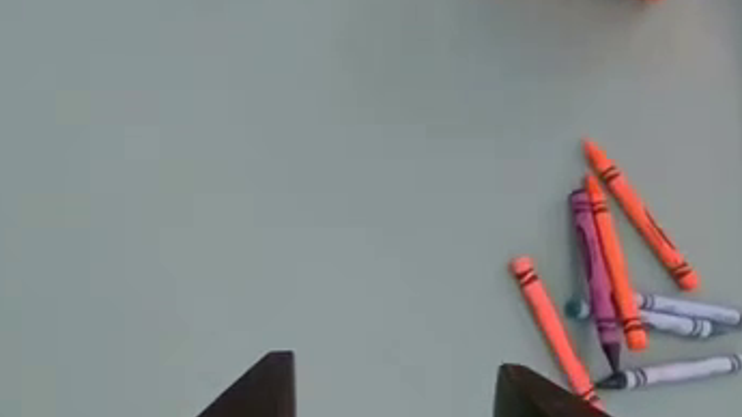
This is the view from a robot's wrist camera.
> How far should the hand move laterally to line up with the purple crayon at 581,209?
1) 0.110 metres right
2) 0.110 metres left
1
> How far should the hand move laterally to line up with the orange-red crayon at 601,164?
1) 0.125 metres left
2) 0.125 metres right
2
> How far should the hand move laterally to line up with the shorter orange crayon at 525,271?
1) 0.077 metres left
2) 0.077 metres right
2
> how far forward along the gripper's pointing direction is the shorter orange crayon at 525,271 relative to the finger tips
1) 0.368 metres
2) 0.120 metres
3) 0.068 metres
4) 0.210 metres
4
> Along the gripper's forward direction, how far do the fingertips have left to the orange-red crayon at 601,164?
1) 0.259 metres
2) 0.408 metres
3) 0.164 metres
1
